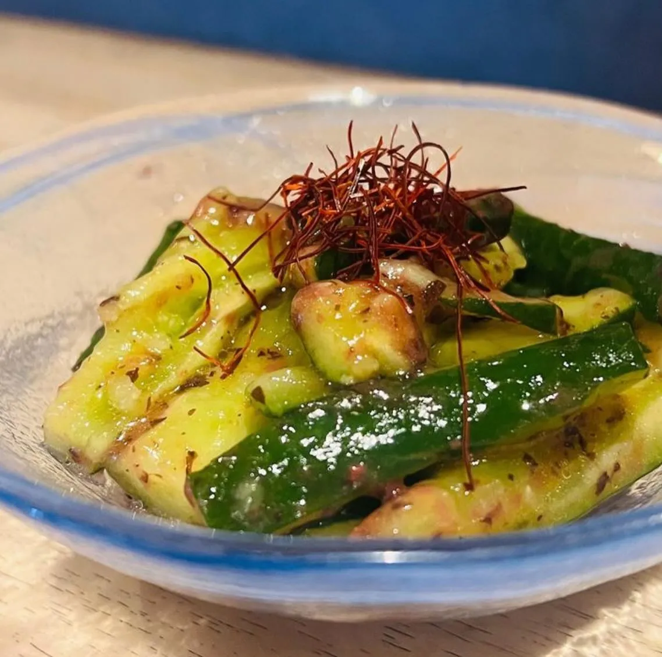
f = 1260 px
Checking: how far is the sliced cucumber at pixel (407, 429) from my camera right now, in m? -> ~0.174 m
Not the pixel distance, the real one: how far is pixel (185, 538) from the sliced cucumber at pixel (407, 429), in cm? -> ~3.5 cm
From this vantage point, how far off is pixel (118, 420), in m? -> ~0.193 m
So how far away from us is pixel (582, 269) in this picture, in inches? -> ~8.5 in
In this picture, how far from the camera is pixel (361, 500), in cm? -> ~17.8 cm
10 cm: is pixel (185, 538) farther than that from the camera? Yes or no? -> yes
